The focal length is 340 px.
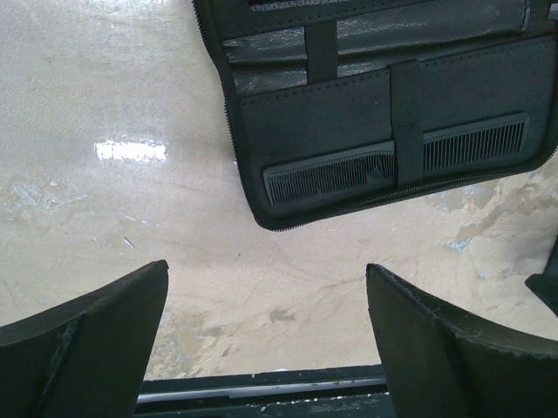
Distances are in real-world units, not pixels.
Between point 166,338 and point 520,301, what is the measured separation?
13.07 inches

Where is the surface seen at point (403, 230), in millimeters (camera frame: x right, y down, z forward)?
(93, 15, 267)

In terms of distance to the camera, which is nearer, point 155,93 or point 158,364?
point 155,93

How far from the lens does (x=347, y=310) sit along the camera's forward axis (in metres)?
0.297

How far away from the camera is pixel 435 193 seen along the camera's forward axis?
0.256 meters

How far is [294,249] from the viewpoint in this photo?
259 millimetres

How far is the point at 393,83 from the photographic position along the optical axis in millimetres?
204

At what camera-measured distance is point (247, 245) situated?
0.251 meters

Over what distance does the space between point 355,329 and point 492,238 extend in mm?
142

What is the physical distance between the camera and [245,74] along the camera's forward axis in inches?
7.50

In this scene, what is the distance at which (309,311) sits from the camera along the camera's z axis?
0.290 metres

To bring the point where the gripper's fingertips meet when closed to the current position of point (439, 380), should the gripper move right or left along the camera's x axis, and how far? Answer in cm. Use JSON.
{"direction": "right", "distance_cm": 4.5}

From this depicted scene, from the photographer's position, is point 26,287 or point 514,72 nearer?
point 514,72

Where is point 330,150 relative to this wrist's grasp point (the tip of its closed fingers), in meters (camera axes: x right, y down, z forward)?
(0.038, -0.064, 0.070)

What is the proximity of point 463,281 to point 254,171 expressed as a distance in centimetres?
21.9

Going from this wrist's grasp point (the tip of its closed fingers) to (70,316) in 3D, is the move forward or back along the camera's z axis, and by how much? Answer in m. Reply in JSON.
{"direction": "back", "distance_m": 0.065}

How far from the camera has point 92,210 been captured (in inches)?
8.68

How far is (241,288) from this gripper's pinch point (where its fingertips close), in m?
0.128

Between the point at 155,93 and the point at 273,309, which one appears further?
the point at 273,309

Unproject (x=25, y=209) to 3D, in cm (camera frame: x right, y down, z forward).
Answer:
(-16.5, -0.2, 21.3)

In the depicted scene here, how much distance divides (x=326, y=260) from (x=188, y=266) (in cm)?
10.5

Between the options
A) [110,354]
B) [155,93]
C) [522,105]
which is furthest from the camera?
[522,105]

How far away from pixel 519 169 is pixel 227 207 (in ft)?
0.697

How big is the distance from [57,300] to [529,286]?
36.0cm

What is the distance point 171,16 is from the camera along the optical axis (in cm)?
17.9

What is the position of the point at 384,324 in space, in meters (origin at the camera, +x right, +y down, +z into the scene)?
(0.036, 0.040, 0.120)

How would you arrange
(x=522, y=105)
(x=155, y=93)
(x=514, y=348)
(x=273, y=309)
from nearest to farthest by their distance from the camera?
(x=514, y=348) → (x=155, y=93) → (x=522, y=105) → (x=273, y=309)
